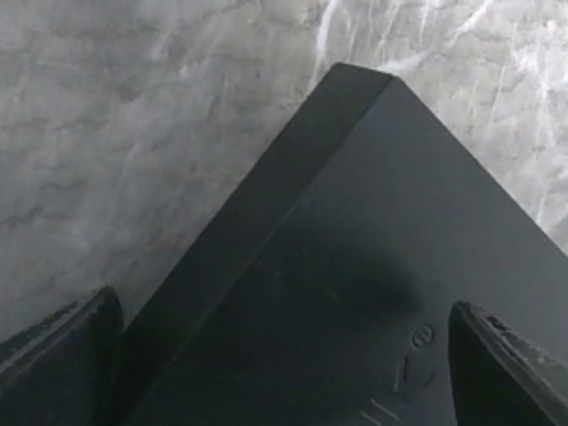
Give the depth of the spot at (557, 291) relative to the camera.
16.7 cm
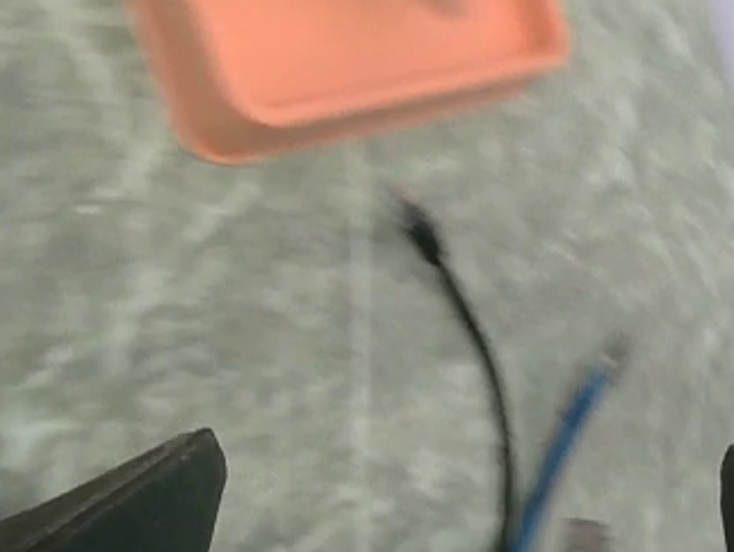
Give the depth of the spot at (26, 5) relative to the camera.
35.2 cm
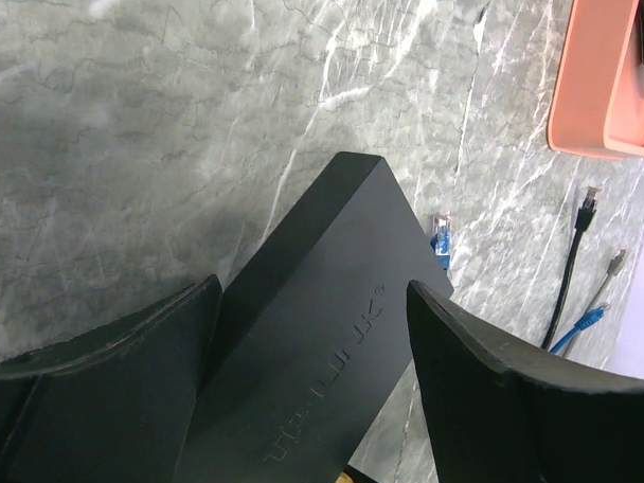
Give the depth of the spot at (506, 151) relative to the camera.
27.8 cm
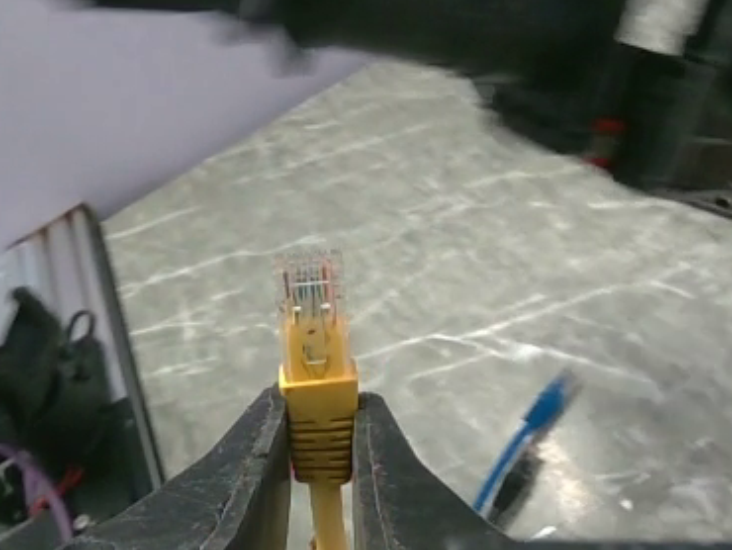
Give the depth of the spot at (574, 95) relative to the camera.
31.5 cm
